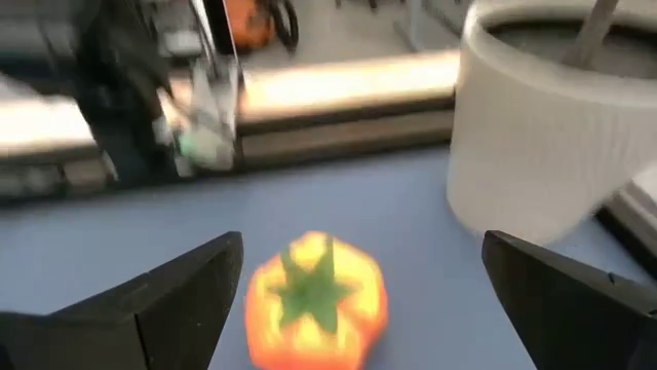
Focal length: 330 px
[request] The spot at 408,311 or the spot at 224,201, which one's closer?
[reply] The spot at 408,311
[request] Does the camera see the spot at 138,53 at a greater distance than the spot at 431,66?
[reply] No
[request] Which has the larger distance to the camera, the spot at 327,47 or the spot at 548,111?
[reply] The spot at 327,47
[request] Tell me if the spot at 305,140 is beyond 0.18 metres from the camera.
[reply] Yes
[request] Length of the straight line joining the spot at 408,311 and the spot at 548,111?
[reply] About 0.134 metres
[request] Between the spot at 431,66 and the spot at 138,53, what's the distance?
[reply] About 0.315 metres
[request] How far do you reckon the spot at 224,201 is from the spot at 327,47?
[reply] About 2.256 metres
